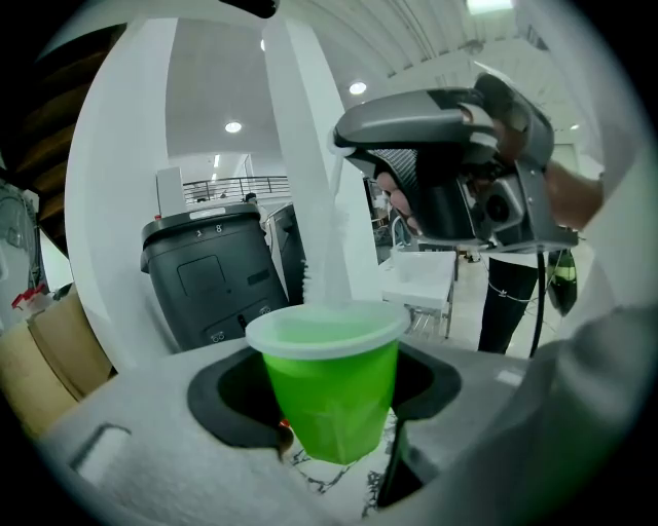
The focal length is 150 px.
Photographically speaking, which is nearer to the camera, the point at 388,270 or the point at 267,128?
the point at 388,270

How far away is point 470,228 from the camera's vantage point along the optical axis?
0.285ft

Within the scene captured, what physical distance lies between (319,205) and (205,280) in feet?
1.658

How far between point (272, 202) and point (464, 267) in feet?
16.099

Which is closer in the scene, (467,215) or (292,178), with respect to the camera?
(467,215)

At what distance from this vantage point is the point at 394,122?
6.4 centimetres

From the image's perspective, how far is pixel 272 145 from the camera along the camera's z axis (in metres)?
4.169

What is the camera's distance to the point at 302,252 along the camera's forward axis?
34.98 inches

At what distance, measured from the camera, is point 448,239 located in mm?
99

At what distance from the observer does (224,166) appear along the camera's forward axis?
391.5 centimetres

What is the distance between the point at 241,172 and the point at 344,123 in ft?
19.032

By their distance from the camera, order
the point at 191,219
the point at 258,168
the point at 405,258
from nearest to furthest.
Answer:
1. the point at 191,219
2. the point at 405,258
3. the point at 258,168

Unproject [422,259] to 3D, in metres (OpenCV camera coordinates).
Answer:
(0.678, -0.016, 1.039)

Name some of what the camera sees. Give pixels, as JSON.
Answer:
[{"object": "cup", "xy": [331, 382]}, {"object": "white brush handle", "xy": [337, 175]}]

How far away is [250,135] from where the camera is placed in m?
3.649

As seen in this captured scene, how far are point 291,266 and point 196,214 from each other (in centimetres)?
66.6

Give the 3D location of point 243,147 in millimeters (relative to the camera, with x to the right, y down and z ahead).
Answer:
(-2676, -3553, 3803)

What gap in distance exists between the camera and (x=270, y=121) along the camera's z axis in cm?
352.3
